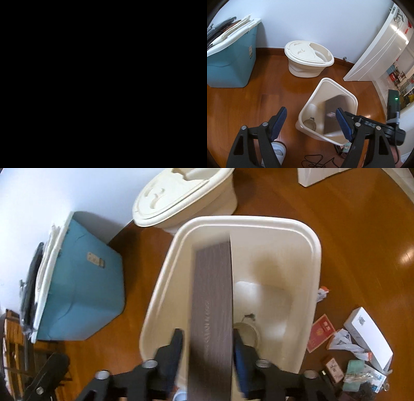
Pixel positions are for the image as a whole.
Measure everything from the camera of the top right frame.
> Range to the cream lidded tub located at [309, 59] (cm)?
Roughly 46 centimetres.
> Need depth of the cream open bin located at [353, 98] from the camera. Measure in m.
Looks like 0.31 metres.
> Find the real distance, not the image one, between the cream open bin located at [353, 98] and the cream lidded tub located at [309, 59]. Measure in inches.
About 13 inches apart.
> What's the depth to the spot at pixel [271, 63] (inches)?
23 inches.
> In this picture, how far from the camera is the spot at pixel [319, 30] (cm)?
Estimated at 53 centimetres.
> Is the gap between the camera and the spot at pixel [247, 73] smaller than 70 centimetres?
Yep
